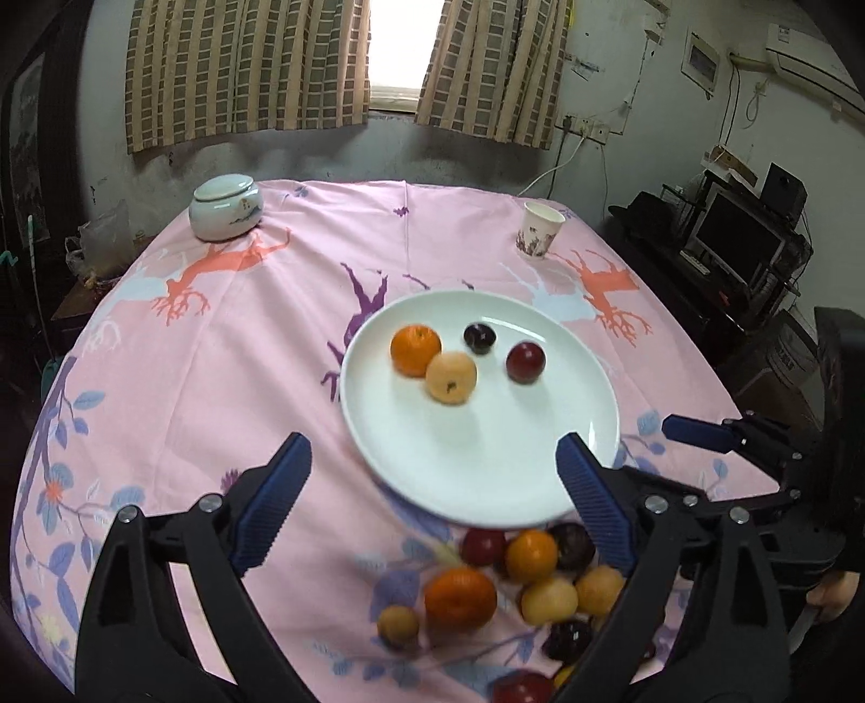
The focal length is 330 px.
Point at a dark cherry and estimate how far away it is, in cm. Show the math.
Pixel: (527, 359)
Edge pixels: (526, 341), (526, 383)
Span in the image = 383 - 341 = 42 px
Physical span ~ 4.1 cm
Distance = focal length * physical span / span in the image = 330 * 4.1 / 42 = 32.2 cm
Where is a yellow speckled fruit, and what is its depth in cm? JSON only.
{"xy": [599, 589], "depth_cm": 15.6}
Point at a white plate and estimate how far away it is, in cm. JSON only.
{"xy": [479, 462], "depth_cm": 25.5}
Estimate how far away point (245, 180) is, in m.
0.45
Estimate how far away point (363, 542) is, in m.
0.20
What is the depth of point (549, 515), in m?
0.20
